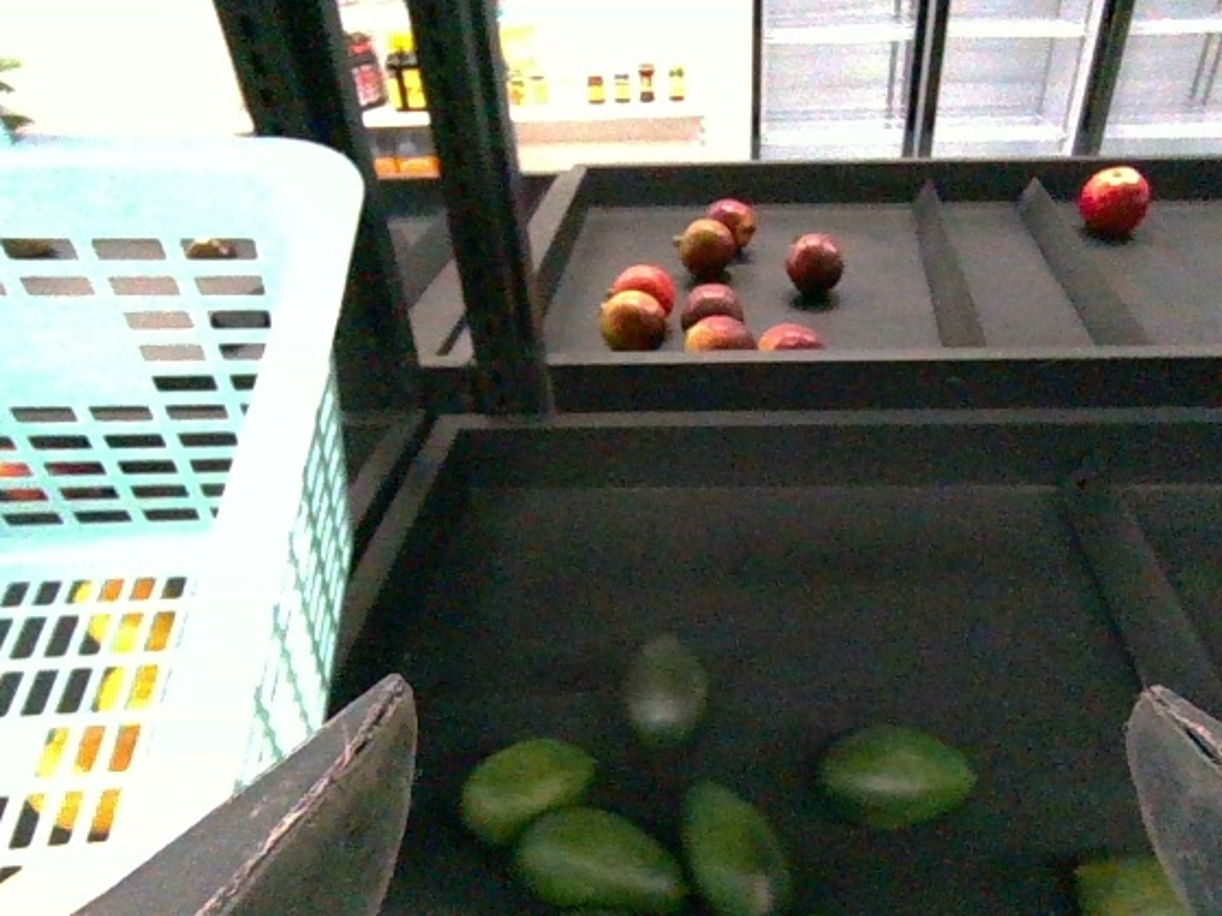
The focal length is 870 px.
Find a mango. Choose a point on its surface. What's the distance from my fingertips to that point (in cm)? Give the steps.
Where the fingertips would meet: at (768, 715), depth ≈ 10.0 cm
Mango: at (735, 853), depth ≈ 45.4 cm
Forward = object depth − fingertip depth = 45.4 − 10.0 = 35.4 cm
Right of the fingertips ≈ 1.1 cm
Down from the fingertips ≈ 15.2 cm
Total distance = √(forward² + right² + down²) = √(35.4² + 1.1² + 15.2²) = 38.5 cm
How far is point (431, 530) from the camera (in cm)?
59.0
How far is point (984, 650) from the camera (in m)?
0.650
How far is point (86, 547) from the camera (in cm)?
41.6
